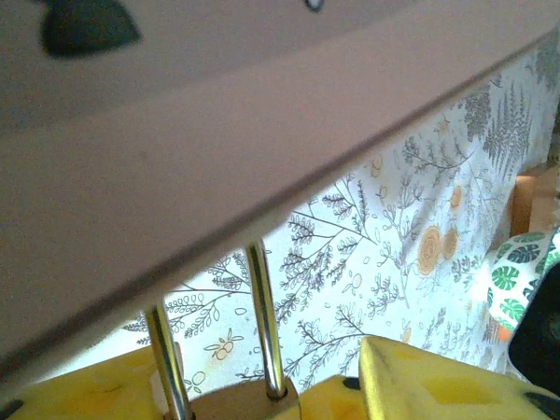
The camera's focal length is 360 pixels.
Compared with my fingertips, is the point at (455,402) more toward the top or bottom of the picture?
Bottom
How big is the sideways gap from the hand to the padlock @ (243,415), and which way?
Left: 0.6 cm
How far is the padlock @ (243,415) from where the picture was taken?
7.4 cm
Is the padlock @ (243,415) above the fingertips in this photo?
No
